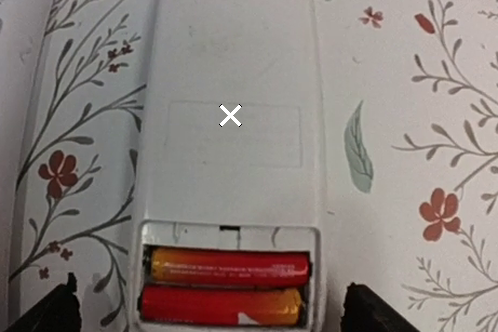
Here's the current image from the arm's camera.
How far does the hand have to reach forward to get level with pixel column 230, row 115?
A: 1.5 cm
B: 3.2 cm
B
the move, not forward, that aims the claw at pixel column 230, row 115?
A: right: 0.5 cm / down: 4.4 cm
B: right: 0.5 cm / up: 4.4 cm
B
